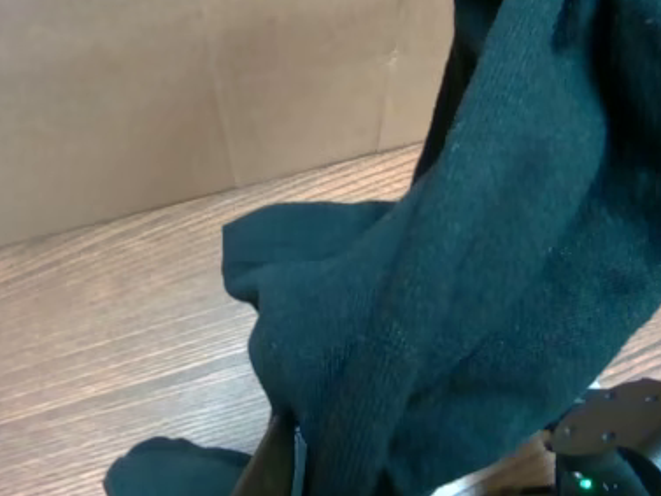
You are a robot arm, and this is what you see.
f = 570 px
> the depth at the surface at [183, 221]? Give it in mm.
539
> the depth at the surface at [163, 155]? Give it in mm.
472
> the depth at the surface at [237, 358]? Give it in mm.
478
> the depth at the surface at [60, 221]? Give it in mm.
512
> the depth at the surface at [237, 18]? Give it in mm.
369
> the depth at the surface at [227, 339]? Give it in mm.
486
